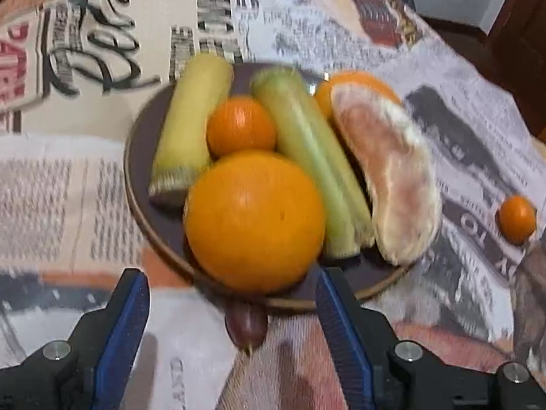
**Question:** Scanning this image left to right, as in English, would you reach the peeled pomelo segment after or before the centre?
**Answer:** After

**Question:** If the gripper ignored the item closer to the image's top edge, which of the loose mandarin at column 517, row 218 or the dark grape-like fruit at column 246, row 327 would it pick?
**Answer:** The dark grape-like fruit

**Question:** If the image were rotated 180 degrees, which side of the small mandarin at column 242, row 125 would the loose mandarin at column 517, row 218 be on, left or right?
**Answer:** Left

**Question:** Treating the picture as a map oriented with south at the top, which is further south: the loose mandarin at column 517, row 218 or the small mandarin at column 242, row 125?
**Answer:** The small mandarin

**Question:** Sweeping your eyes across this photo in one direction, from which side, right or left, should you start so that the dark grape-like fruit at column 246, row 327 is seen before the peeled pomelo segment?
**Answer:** Left

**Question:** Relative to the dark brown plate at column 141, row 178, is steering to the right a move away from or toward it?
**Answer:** Away from

